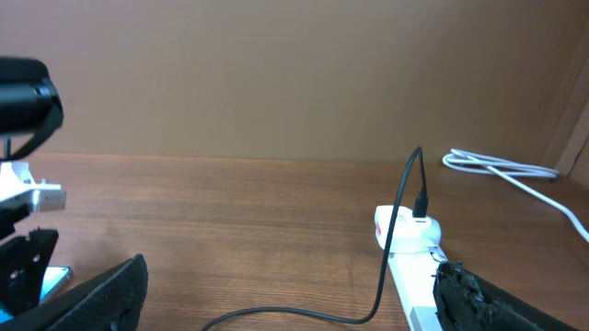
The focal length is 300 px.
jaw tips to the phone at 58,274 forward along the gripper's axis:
17.3 cm
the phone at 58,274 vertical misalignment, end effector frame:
down by 17.5 cm
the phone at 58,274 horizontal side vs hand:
left
